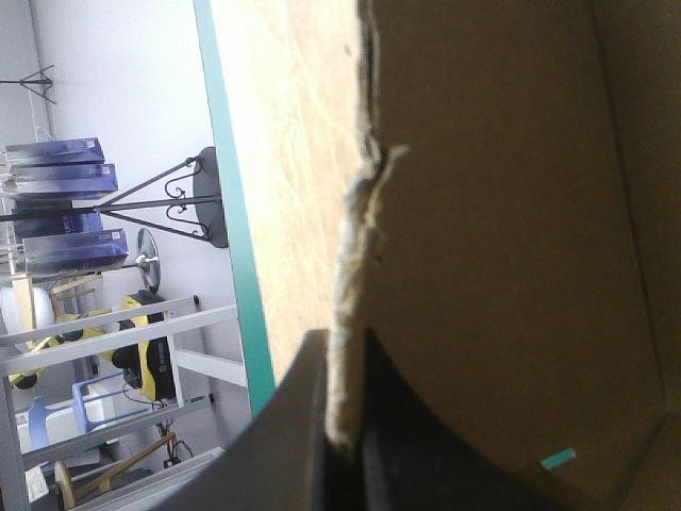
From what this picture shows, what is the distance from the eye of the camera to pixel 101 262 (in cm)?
211.2

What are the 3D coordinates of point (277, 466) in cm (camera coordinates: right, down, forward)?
(-0.8, 3.0, 6.8)

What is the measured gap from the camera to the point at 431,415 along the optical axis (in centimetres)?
8.1

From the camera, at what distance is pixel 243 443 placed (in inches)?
2.92

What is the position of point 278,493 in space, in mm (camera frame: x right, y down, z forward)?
(-7, 30, 61)

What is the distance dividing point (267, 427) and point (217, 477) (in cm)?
1.4

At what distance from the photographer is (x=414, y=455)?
0.07 meters

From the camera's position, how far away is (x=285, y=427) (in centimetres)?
7.8

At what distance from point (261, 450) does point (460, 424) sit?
0.250 ft

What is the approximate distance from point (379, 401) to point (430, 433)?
12mm

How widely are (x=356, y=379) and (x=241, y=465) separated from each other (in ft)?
0.09

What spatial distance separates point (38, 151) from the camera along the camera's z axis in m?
2.14

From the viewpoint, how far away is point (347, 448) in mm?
82

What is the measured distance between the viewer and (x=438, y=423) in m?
0.08

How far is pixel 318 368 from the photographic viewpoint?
0.316ft

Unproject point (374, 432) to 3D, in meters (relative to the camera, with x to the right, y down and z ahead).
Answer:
(0.005, 0.029, 0.076)
